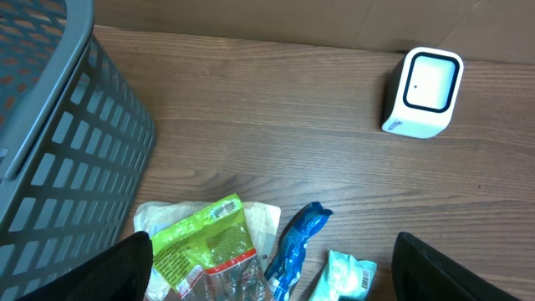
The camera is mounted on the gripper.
gripper move toward the pale green packet at column 348, row 274	right by 12 cm, down by 26 cm, forward by 20 cm
the green snack bag at column 206, row 262 in-plane fingertip correction	left by 8 cm, down by 21 cm
required lateral move for the blue packet at column 309, row 221	right
TCP to the green snack bag at column 206, row 262 along tool axis	18 cm
end effector to the blue packet at column 309, row 221 axial	24 cm
